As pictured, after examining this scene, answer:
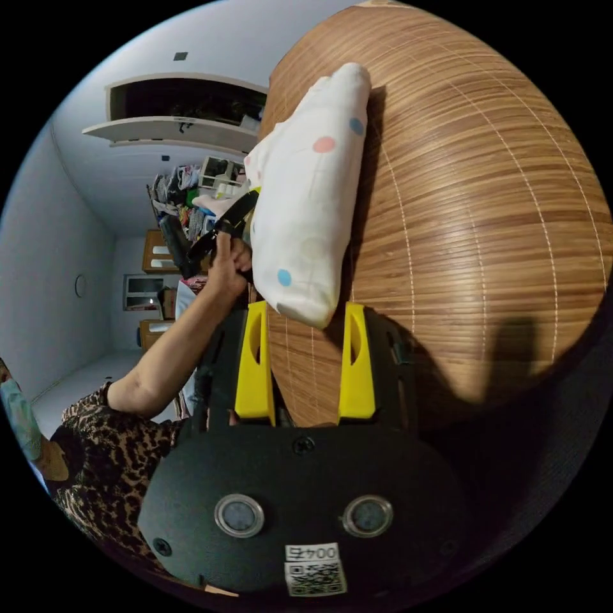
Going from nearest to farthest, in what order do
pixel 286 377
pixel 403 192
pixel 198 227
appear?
pixel 403 192 → pixel 286 377 → pixel 198 227

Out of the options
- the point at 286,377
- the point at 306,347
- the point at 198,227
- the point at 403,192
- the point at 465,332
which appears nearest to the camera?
the point at 465,332

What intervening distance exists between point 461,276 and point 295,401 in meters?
0.355

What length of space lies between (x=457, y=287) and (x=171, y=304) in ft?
16.839

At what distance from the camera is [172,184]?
1.834m

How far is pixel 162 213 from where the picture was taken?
2.357 meters

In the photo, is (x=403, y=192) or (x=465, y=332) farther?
(x=403, y=192)

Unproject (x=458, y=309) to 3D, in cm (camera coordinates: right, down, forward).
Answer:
(12.5, -0.1, 11.8)

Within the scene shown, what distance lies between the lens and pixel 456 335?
4.69 inches

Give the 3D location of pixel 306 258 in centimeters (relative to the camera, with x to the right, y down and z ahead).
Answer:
(-0.2, -5.4, 18.0)

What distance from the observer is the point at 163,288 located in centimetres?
385.5

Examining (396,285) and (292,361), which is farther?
(292,361)

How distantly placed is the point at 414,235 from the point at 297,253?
4.72 inches

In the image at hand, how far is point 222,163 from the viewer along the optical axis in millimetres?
1937

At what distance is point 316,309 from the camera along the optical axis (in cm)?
18.8

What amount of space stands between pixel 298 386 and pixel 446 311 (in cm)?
28.5

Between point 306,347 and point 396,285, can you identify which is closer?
point 396,285

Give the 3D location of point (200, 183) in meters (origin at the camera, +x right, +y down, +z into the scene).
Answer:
(-1.609, -1.879, 1.949)

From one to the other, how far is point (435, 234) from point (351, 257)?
0.336 ft

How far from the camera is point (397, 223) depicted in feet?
0.515

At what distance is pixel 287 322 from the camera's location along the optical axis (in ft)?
1.109

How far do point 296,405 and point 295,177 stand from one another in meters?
0.388

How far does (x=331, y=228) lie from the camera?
0.168 m
